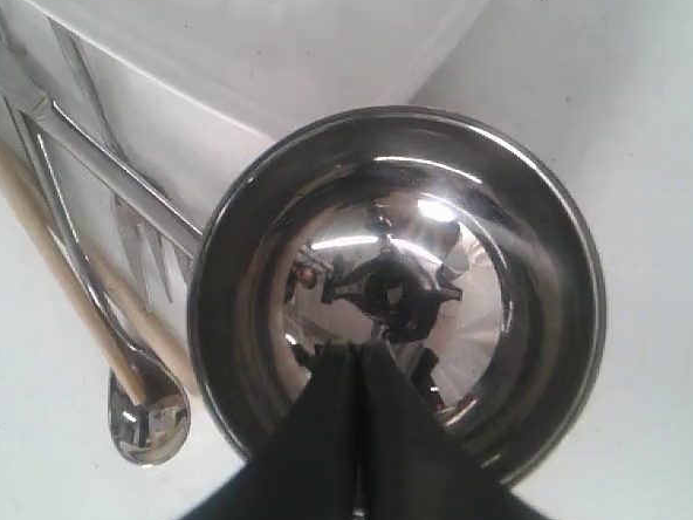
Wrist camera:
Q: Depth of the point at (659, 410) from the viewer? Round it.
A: 23 cm, roughly.
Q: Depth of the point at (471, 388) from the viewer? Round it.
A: 17 cm, roughly.
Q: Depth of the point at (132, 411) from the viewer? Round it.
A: 22 cm, roughly.
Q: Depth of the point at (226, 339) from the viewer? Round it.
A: 17 cm, roughly.
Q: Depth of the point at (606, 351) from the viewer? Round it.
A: 23 cm, roughly.
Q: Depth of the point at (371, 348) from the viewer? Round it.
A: 11 cm, roughly.
